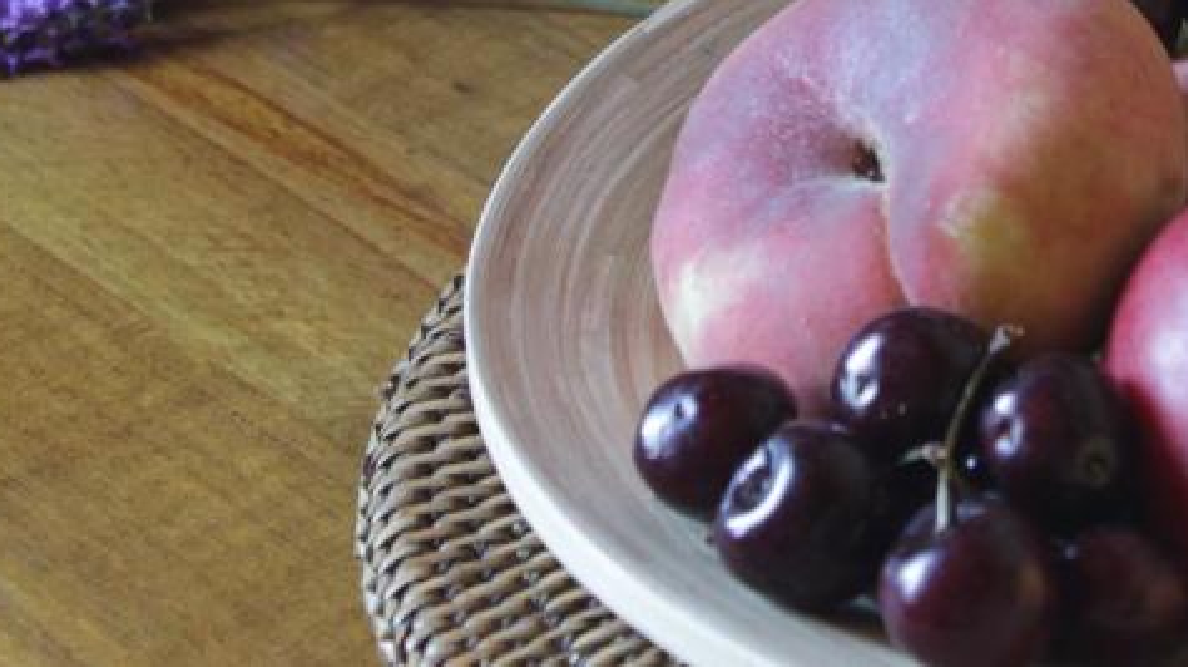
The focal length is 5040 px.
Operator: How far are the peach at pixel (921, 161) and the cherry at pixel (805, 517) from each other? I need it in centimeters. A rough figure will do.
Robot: ~6 cm
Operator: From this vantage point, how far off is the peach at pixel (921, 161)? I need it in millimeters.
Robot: ~751 mm
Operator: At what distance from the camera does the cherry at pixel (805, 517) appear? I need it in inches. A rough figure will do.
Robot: ~28 in
